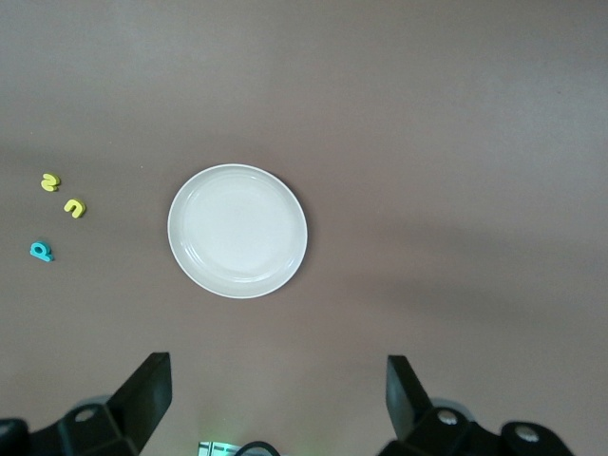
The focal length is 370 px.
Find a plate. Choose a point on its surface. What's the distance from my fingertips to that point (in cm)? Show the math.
Where the fingertips would meet: at (282, 363), depth ≈ 16.4 cm
Plate: at (237, 222), depth ≈ 53.5 cm
Ahead = object depth - fingertip depth = 53.5 - 16.4 = 37.1 cm
Right of the fingertips ≈ -8.9 cm
Down from the fingertips ≈ -7.0 cm
Straight-line distance = √(ahead² + right² + down²) = √(37.1² + (-8.9)² + (-7.0)²) = 38.8 cm
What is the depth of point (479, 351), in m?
0.579
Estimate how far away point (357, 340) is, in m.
0.585
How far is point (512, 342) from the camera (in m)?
0.573
